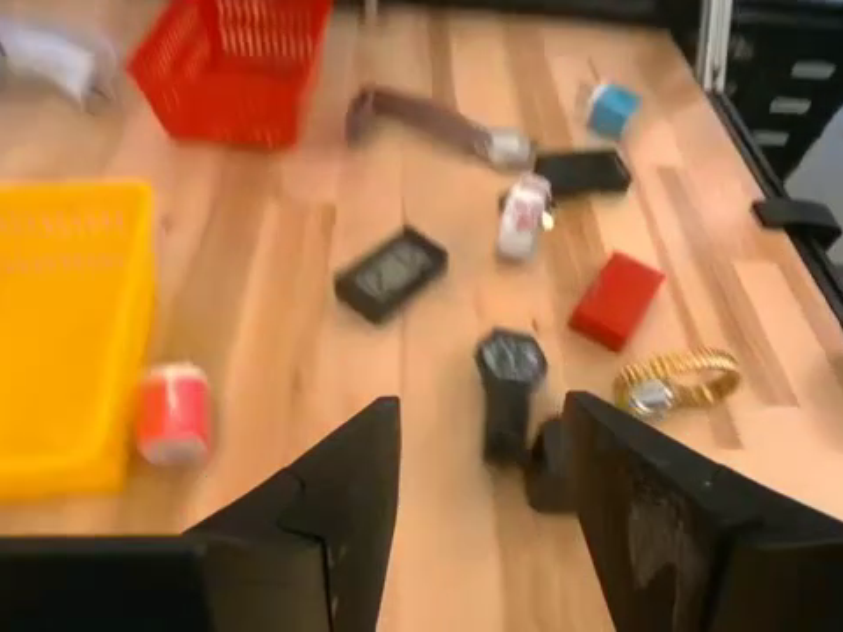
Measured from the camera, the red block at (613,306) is 32 cm away.
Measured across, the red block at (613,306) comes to 3 cm.
